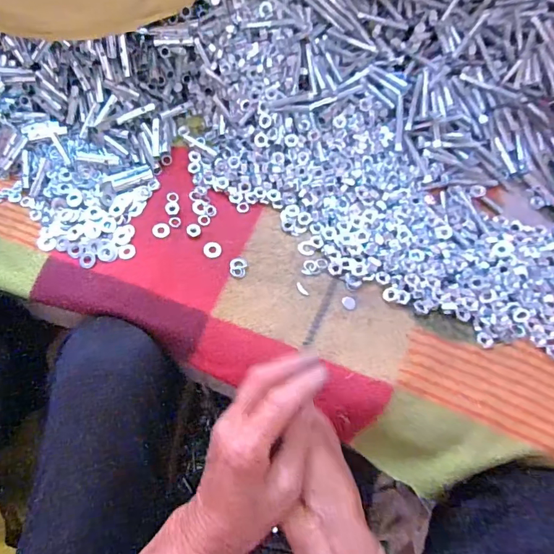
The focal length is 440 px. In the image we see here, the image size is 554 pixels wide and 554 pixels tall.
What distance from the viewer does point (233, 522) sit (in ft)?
0.924

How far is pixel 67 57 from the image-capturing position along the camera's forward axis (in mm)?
438

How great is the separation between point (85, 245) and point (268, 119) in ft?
0.738

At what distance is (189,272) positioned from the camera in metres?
0.420

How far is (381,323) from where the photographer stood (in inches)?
16.90

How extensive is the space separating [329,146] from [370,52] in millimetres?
121

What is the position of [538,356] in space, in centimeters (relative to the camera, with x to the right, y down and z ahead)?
(21.7, 6.9, 43.8)

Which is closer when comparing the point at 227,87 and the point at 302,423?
the point at 302,423

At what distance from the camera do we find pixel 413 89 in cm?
48.2

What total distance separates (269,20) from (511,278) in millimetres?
340

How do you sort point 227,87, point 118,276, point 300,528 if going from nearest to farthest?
point 300,528 < point 118,276 < point 227,87

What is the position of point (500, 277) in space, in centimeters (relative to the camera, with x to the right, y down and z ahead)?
(19.3, 0.1, 45.1)

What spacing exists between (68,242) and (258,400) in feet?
0.852

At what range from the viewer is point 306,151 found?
466 mm

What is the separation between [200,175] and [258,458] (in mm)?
295

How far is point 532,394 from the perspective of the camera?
1.397ft

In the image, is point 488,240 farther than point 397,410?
Yes

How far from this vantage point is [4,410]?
1.657 ft

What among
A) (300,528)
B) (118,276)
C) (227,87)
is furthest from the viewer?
(227,87)

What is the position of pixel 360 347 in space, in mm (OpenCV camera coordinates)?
(68, 63, 418)

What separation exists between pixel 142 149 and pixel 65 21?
0.470 feet

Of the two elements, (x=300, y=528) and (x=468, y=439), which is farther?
(x=468, y=439)

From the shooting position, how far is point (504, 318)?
0.442 m
